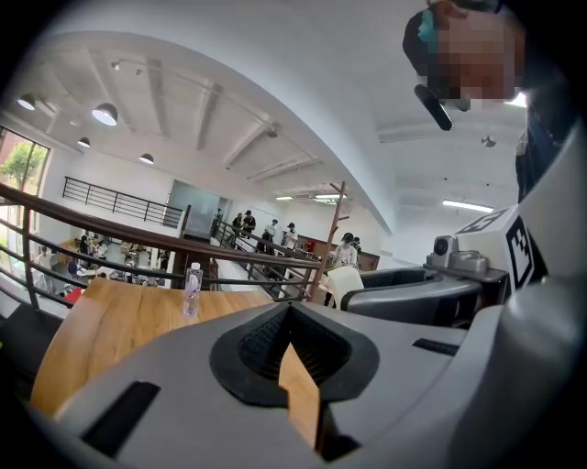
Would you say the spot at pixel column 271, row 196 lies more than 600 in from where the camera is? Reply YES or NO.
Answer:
NO
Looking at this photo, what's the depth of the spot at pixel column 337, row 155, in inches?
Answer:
50.5
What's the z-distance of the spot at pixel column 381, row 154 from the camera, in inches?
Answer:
83.8
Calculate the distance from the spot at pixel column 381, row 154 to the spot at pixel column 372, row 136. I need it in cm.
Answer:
44.8
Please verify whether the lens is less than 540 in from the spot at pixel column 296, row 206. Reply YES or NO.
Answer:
YES
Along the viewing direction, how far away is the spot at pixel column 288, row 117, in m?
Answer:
0.930
